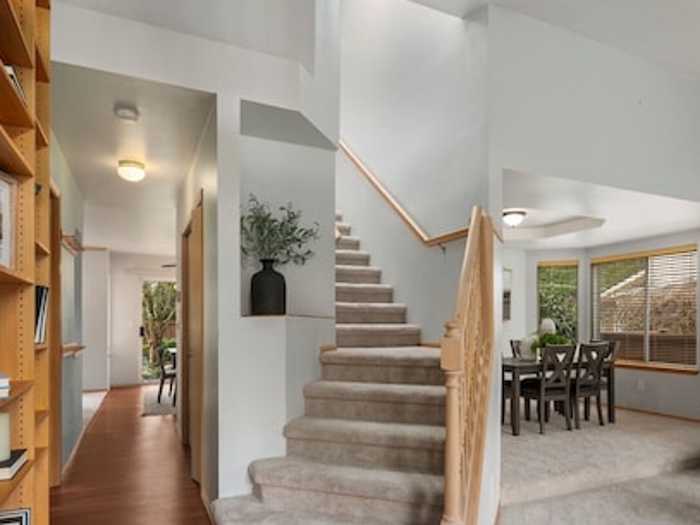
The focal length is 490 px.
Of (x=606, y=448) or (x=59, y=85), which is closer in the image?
(x=59, y=85)

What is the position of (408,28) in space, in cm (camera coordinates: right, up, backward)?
(53, 206, -457)

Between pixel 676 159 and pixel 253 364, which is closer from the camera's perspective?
pixel 253 364

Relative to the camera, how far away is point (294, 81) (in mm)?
3152

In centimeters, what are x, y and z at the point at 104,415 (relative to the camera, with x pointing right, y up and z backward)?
(-326, -205, -654)

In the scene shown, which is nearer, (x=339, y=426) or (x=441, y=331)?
(x=339, y=426)

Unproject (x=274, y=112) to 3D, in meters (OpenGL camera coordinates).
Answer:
(-0.46, 0.92, -3.18)

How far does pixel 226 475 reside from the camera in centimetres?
283

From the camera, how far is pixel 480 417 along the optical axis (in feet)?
7.63

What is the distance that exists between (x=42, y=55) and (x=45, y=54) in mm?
28

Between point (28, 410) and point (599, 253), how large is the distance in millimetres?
7353

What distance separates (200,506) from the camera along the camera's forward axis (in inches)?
126

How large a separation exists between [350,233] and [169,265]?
5744 mm

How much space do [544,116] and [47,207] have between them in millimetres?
3263

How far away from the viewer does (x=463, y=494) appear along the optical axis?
2076mm

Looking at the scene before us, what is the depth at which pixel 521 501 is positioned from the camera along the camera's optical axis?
338 centimetres

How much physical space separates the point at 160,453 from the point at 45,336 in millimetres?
2784

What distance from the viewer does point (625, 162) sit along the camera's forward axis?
13.4ft

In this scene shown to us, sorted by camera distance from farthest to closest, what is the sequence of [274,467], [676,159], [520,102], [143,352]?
[143,352] → [676,159] → [520,102] → [274,467]

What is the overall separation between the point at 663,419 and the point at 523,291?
268 centimetres

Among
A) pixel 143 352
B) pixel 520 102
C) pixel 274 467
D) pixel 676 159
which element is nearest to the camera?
pixel 274 467

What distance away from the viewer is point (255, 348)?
300 cm

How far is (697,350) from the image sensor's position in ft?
18.7
